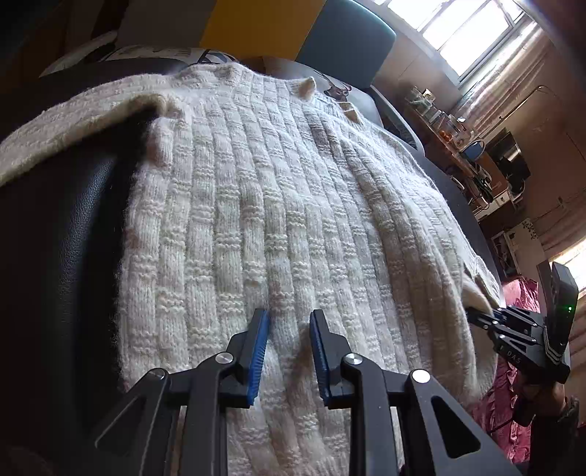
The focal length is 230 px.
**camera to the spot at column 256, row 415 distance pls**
0.097m.

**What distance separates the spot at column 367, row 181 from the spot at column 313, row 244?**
0.114m.

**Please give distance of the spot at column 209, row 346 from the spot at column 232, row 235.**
0.064m.

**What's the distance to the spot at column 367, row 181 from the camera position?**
0.216m.

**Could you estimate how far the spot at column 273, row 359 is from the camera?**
0.113m.

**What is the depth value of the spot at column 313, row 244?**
0.153m.

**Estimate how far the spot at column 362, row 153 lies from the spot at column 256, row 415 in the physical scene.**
0.275m.

